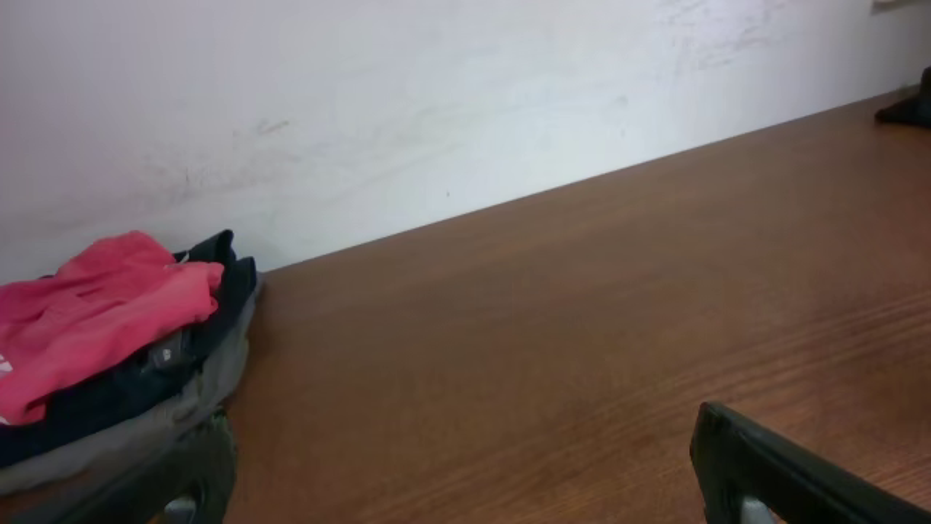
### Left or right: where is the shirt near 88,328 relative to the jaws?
left

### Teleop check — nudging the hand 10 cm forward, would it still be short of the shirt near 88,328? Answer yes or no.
yes

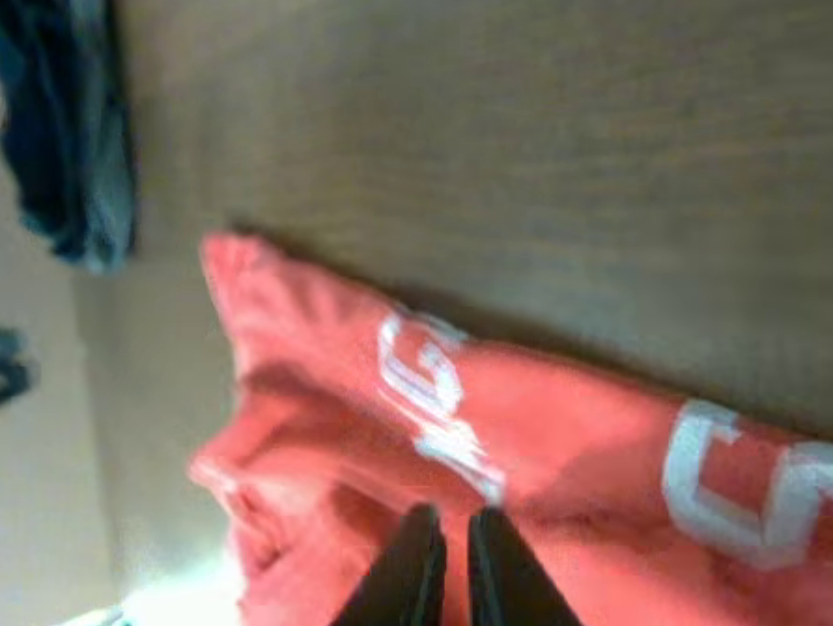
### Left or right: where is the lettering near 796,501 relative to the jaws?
right

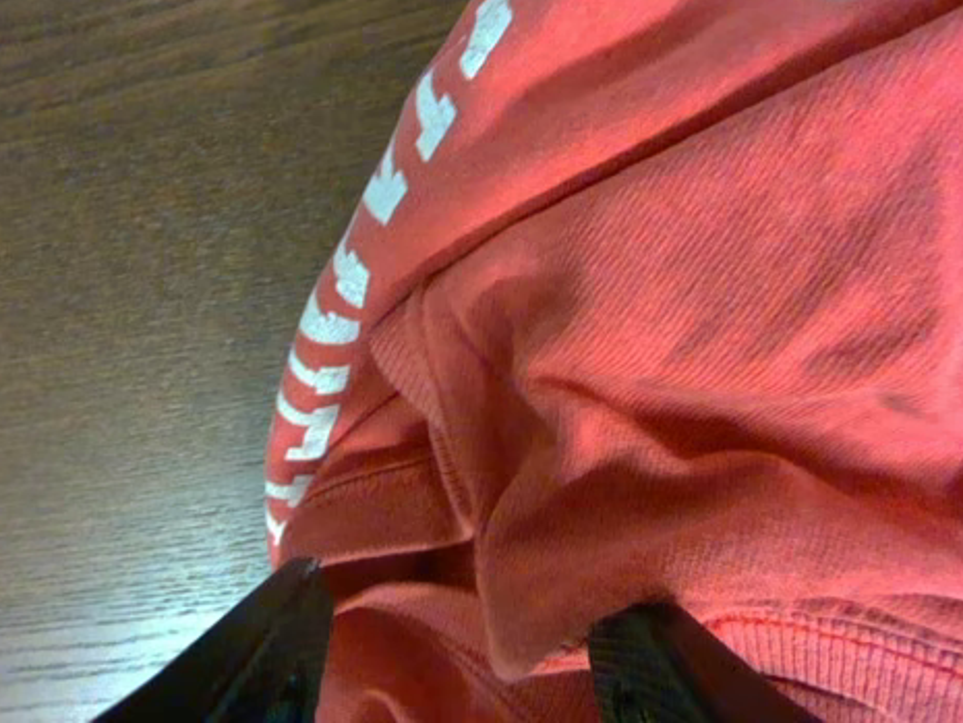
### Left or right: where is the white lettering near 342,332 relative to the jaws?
left

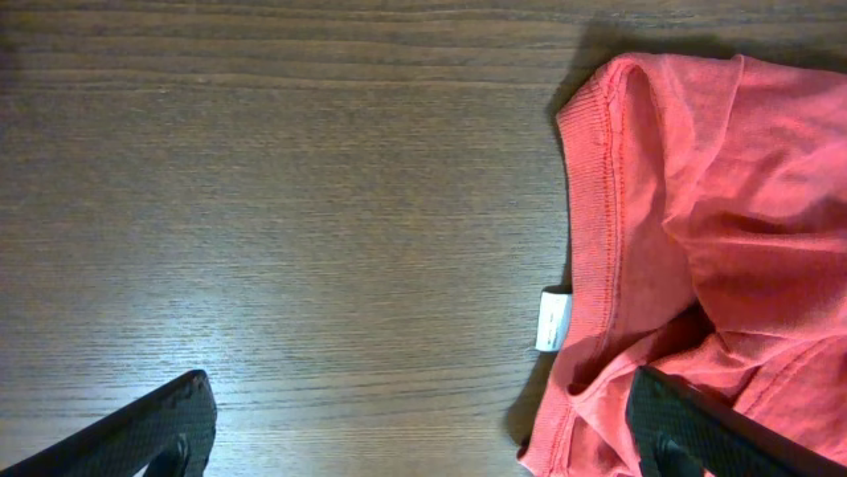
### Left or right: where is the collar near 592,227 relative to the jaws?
right

